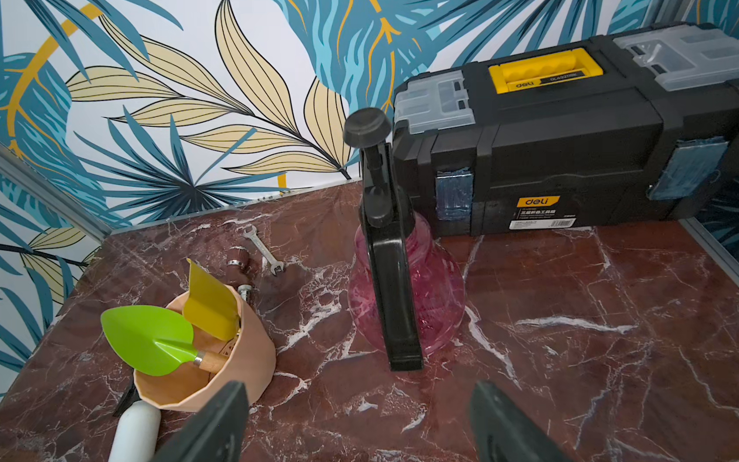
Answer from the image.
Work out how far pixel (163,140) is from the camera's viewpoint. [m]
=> 0.577 m
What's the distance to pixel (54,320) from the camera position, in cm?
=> 57.7 cm
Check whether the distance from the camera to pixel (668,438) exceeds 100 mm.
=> yes
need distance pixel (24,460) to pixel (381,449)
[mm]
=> 538 mm
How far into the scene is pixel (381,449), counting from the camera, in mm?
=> 344 mm
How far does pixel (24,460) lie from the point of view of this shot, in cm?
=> 41.8 cm
